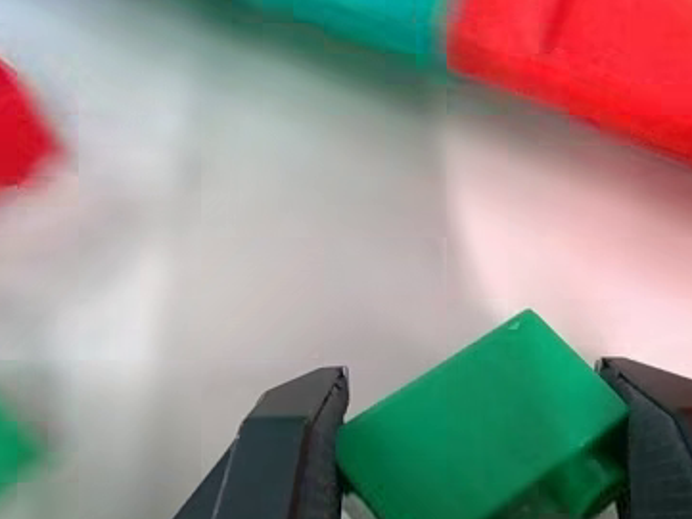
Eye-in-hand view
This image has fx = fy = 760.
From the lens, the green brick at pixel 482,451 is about 8.2 cm away.
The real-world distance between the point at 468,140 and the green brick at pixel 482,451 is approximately 6.4 cm.
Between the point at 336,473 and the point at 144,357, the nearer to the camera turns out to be the point at 336,473.
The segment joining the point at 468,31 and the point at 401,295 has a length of 4.1 cm.
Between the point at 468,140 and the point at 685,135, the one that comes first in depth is the point at 685,135.
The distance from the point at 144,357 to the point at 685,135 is 8.5 cm.
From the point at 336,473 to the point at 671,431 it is 3.7 cm.
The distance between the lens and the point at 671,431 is 7.0 cm.
